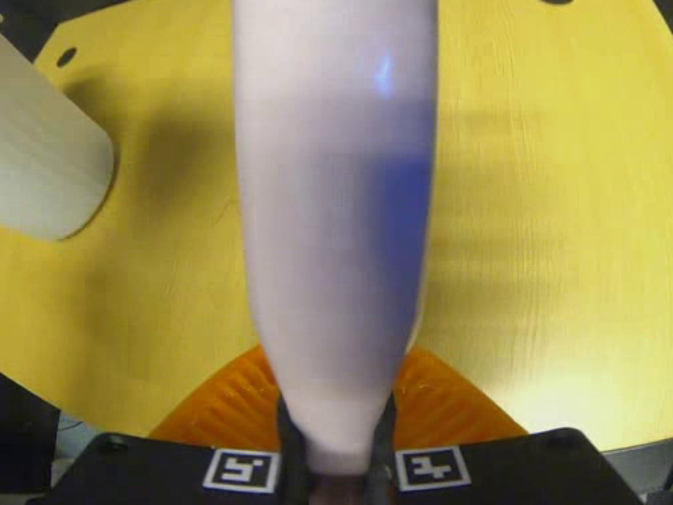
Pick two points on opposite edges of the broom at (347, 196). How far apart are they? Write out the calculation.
Actual span ~ 3.8 cm
Endpoints: (239, 196), (430, 196)
Apparent span = 430 - 239 = 191 px
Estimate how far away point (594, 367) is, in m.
0.24
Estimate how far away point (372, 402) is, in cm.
9.2
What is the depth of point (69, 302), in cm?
40.7
